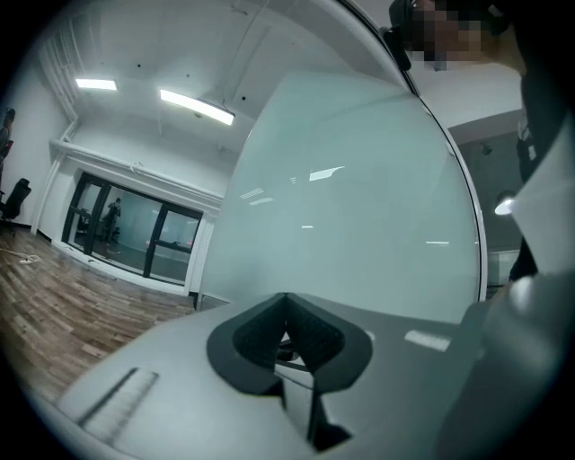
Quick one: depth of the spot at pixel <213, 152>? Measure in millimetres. 2417 millimetres
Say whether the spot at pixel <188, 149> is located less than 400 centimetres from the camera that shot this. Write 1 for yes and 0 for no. 1
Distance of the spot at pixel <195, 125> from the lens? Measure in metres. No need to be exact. 1.91 metres
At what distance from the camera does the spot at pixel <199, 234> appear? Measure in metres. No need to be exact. 2.31 metres
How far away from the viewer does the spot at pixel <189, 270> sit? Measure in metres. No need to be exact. 2.12 metres
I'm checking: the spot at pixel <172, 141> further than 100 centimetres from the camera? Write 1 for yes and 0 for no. 1
